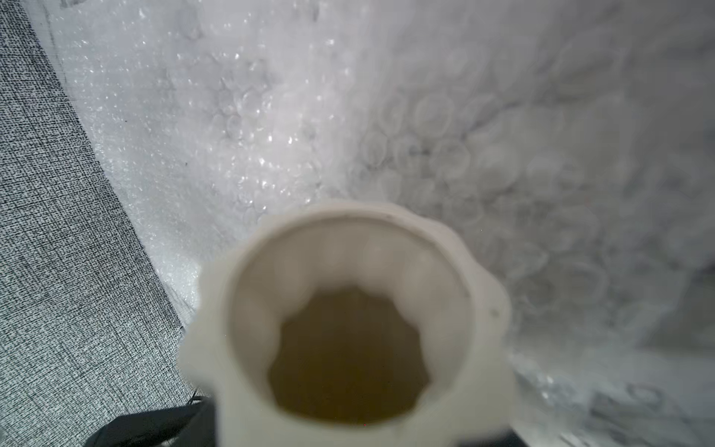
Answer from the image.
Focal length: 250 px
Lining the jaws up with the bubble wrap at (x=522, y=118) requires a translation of 3.9 cm to the right and 8.1 cm up.
